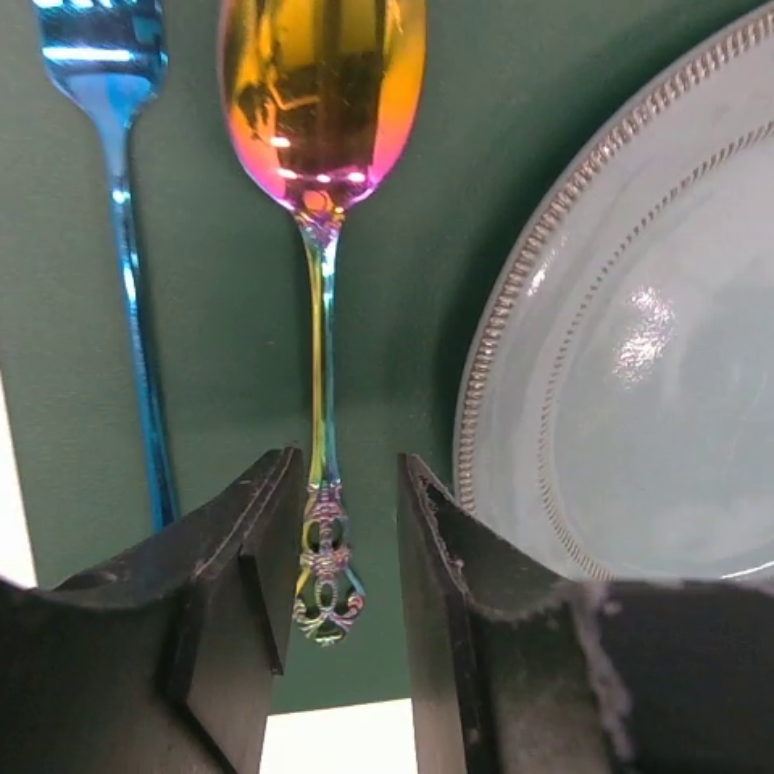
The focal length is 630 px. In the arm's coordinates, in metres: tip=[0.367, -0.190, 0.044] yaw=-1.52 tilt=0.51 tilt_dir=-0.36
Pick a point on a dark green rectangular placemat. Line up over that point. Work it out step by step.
Dark green rectangular placemat: pixel (528, 73)
Going straight down, the gripper lands at: (331, 411)
Offset right in the picture ≈ 0.048 m
Offset up in the picture ≈ 0.084 m
Picture right, in the arm's axes = (cos(yaw), sin(yaw)) = (cos(-1.52), sin(-1.52)) = (0.051, -0.999)
Picture up, in the arm's axes = (-sin(yaw), cos(yaw)) = (0.999, 0.051)
Move = offset right × picture right + offset up × picture up = 0.048 × (0.051, -0.999) + 0.084 × (0.999, 0.051) = (0.086, -0.044) m
Goal = tip + move = (0.367, -0.190) + (0.086, -0.044) = (0.453, -0.234) m
Distance to move = √(0.086² + (-0.044)²) = 0.097 m
Lined up before the move (within 0.02 m)? 0.097 ≥ 0.02, so no
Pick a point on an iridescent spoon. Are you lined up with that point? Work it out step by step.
Iridescent spoon: pixel (320, 73)
Going straight down, the gripper lands at: (331, 411)
Offset right in the picture ≈ -0.004 m
Offset up in the picture ≈ 0.082 m
Picture right, in the arm's axes = (cos(yaw), sin(yaw)) = (cos(-1.52), sin(-1.52)) = (0.051, -0.999)
Picture up, in the arm's axes = (-sin(yaw), cos(yaw)) = (0.999, 0.051)
Move = offset right × picture right + offset up × picture up = -0.004 × (0.051, -0.999) + 0.082 × (0.999, 0.051) = (0.082, 0.008) m
Goal = tip + move = (0.367, -0.190) + (0.082, 0.008) = (0.449, -0.182) m
Distance to move = √(0.082² + 0.008²) = 0.082 m
Lined up (within 0.02 m)? 0.082 ≥ 0.02, so no
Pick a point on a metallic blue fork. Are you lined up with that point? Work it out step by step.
Metallic blue fork: pixel (105, 55)
Going straight down, the gripper lands at: (331, 411)
Offset right in the picture ≈ -0.045 m
Offset up in the picture ≈ 0.086 m
Picture right, in the arm's axes = (cos(yaw), sin(yaw)) = (cos(-1.52), sin(-1.52)) = (0.051, -0.999)
Picture up, in the arm's axes = (-sin(yaw), cos(yaw)) = (0.999, 0.051)
Move = offset right × picture right + offset up × picture up = -0.045 × (0.051, -0.999) + 0.086 × (0.999, 0.051) = (0.084, 0.049) m
Goal = tip + move = (0.367, -0.190) + (0.084, 0.049) = (0.451, -0.141) m
Distance to move = √(0.084² + 0.049²) = 0.097 m
Lined up (within 0.02 m)? 0.097 ≥ 0.02, so no
